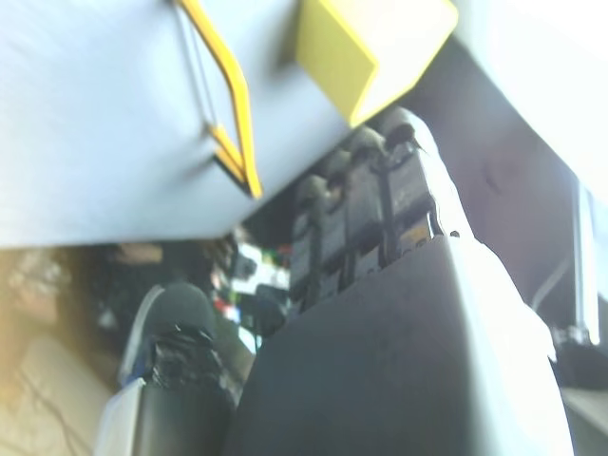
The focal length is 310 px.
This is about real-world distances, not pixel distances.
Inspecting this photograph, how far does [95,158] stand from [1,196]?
0.233 feet

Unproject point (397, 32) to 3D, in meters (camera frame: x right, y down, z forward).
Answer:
(0.064, -0.188, 0.278)

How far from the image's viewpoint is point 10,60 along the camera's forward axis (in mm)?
168

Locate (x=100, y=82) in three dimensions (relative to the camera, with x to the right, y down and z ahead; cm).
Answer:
(-15.7, -11.2, 21.5)

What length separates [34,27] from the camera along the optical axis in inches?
6.49

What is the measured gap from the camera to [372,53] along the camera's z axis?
272 millimetres

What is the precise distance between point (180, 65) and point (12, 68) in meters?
0.11

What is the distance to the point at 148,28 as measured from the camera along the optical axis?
20.8cm

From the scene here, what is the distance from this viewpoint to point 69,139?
0.23m

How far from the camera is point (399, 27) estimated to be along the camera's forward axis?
279mm

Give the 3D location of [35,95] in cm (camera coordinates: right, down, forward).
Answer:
(-18.2, -9.3, 19.1)

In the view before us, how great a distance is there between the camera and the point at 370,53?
0.27 m

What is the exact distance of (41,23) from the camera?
0.17 meters

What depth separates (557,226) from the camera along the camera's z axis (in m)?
0.44
